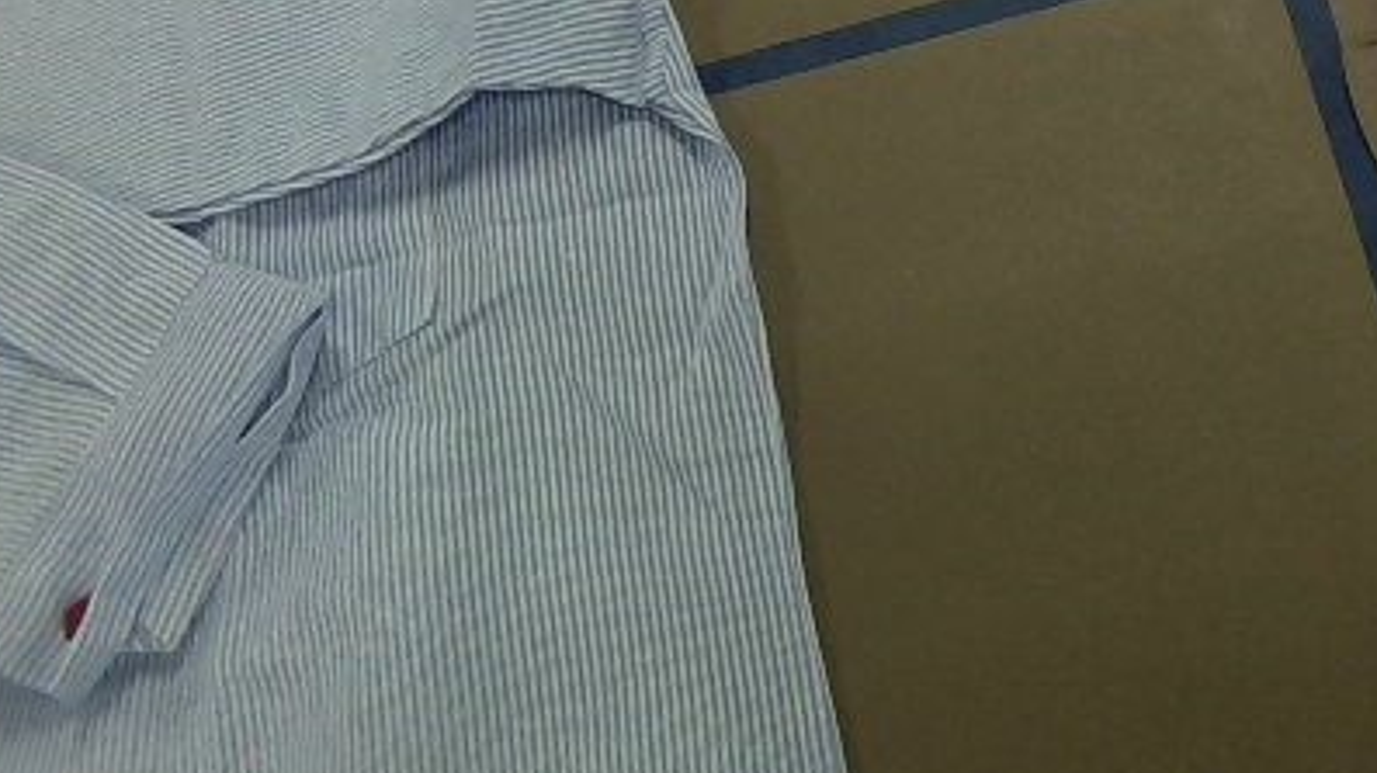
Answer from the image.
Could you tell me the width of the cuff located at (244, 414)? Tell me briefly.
The breadth of the cuff located at (244, 414) is about 0.041 m.
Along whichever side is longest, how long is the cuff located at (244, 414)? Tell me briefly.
The object referred to as the cuff located at (244, 414) is roughly 0.114 m long.
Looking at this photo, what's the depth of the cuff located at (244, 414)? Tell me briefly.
Looking through the camera, the cuff located at (244, 414) is about 0.397 m away.
